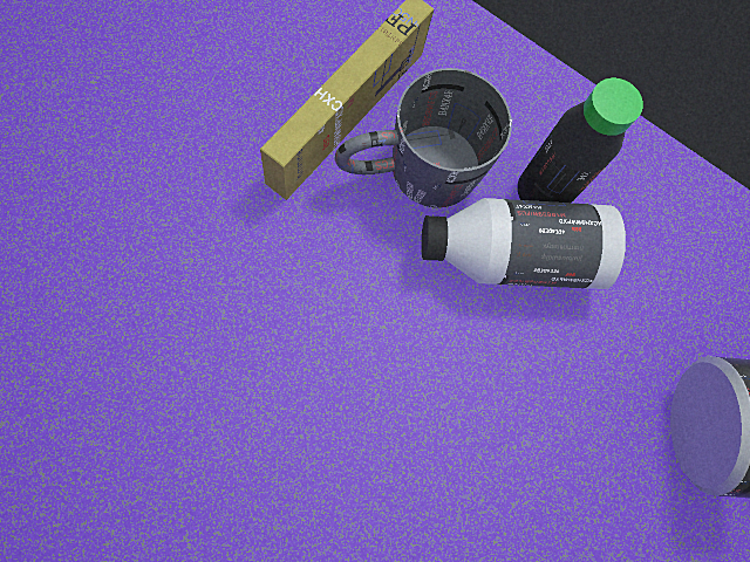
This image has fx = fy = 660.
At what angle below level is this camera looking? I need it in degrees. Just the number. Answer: 73
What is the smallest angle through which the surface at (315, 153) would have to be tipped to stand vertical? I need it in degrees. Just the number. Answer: 0
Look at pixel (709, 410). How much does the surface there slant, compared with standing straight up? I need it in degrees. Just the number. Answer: 0
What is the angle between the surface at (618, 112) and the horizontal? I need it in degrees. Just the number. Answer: 0
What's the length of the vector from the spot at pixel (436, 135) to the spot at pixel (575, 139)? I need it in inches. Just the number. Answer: 5
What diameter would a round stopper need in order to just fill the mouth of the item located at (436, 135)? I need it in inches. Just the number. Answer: 3
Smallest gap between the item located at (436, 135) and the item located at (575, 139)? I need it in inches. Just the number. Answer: 1
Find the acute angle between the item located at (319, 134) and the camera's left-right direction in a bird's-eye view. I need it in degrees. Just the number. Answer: 52
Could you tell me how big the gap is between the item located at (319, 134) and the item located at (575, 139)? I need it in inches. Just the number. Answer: 5
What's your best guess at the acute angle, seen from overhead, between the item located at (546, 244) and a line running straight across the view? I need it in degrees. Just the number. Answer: 1
